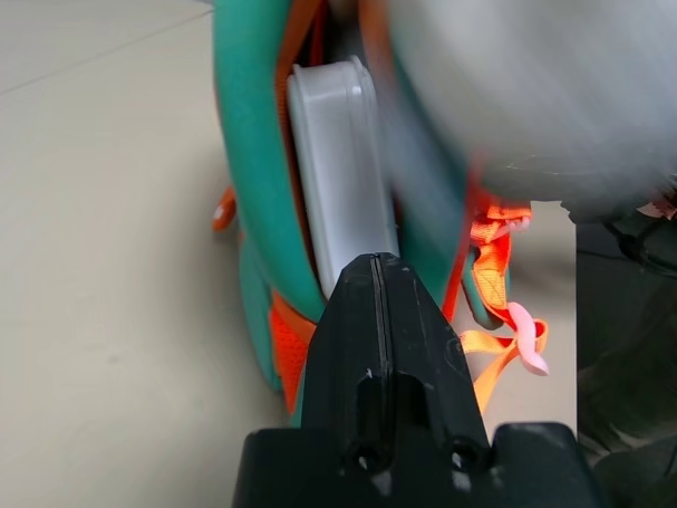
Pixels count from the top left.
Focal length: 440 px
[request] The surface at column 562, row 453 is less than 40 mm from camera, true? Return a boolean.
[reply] false
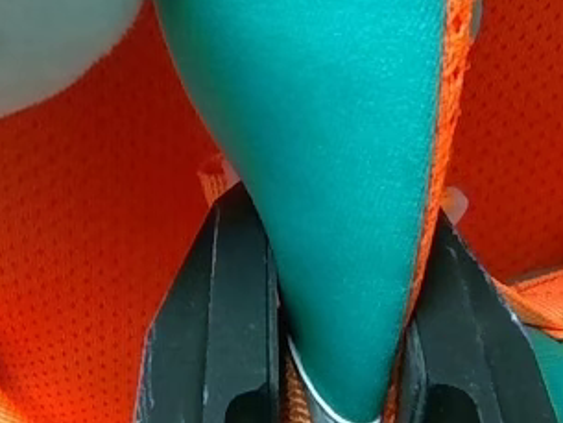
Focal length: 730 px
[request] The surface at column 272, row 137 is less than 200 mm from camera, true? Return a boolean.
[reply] true
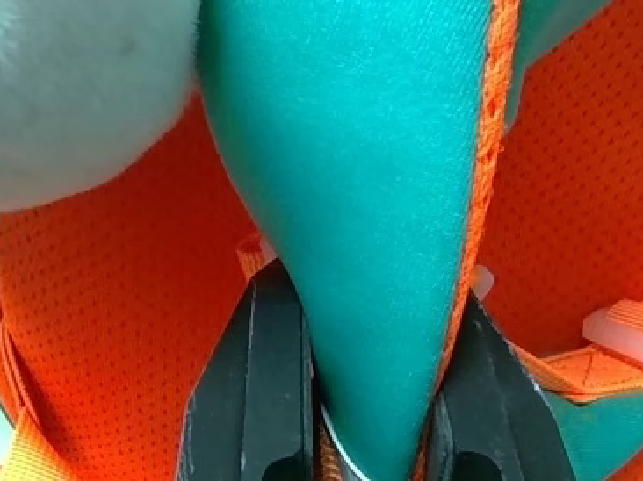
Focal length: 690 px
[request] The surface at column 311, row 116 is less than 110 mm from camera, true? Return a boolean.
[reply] true
